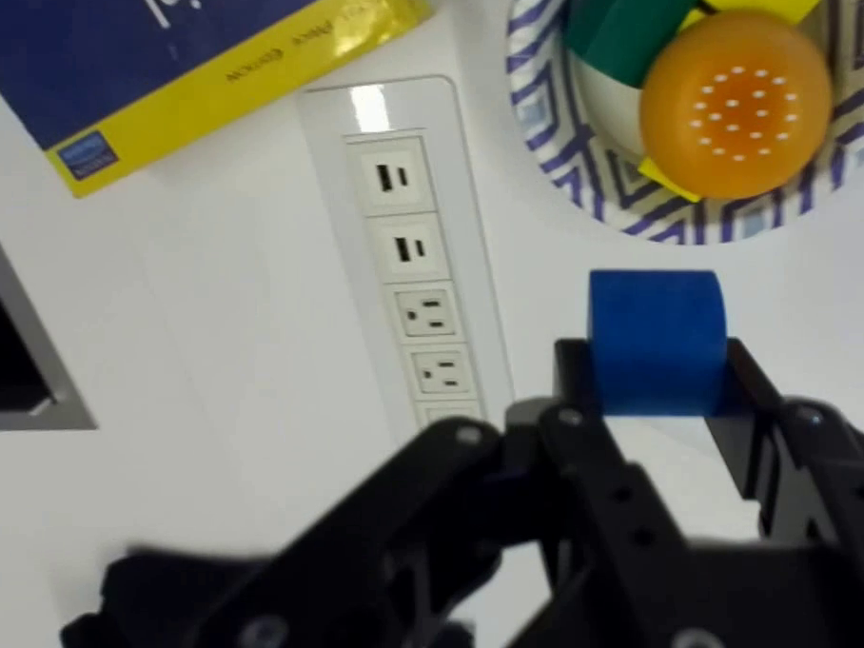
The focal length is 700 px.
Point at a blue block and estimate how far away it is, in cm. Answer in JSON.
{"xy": [655, 308], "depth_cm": 16.1}
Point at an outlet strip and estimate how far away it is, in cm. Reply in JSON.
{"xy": [384, 127], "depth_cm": 32.5}
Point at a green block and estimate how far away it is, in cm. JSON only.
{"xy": [630, 7], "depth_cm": 25.5}
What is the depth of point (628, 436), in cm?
39.7
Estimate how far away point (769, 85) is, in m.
0.25
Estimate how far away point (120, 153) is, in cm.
30.1
